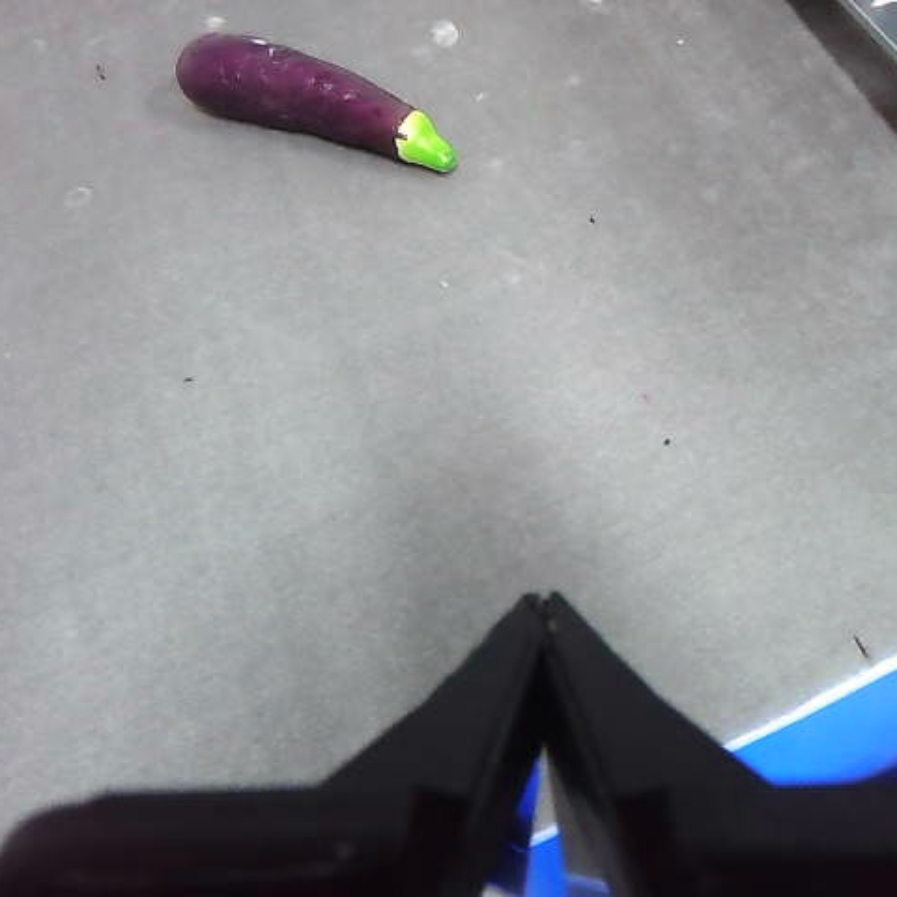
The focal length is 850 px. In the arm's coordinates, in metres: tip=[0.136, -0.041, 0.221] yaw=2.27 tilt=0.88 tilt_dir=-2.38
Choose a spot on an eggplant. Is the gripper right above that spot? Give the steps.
Eggplant: at (313, 96)
Spot straight below the gripper: (586, 825)
Offset right in the image ≈ -0.132 m
Offset up in the image ≈ 0.349 m
Image right, in the arm's axes = (cos(yaw), sin(yaw)) = (cos(2.27), sin(2.27)) = (-0.644, 0.765)
Image up, in the arm's axes = (-sin(yaw), cos(yaw)) = (-0.765, -0.644)
Move = offset right × image right + offset up × image up = -0.132 × (-0.644, 0.765) + 0.349 × (-0.765, -0.644) = (-0.182, -0.326) m
New position = tip + move = (0.136, -0.041) + (-0.182, -0.326) = (-0.046, -0.367) m
Length of the move = √((-0.182)² + (-0.326)²) = 0.373 m
Lined up (within 0.02 m)? 0.373 ≥ 0.02, so no
